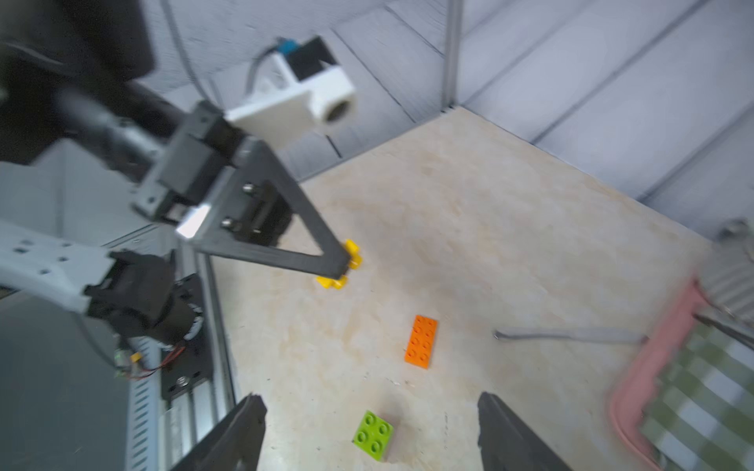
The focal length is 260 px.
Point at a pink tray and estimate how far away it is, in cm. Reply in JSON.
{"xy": [634, 391], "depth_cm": 29.6}
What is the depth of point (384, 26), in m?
0.566
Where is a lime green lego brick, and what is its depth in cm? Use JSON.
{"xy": [373, 435], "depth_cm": 26.4}
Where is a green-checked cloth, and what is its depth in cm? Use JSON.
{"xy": [679, 422], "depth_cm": 26.4}
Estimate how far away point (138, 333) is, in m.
0.328
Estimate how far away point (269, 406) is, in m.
0.349
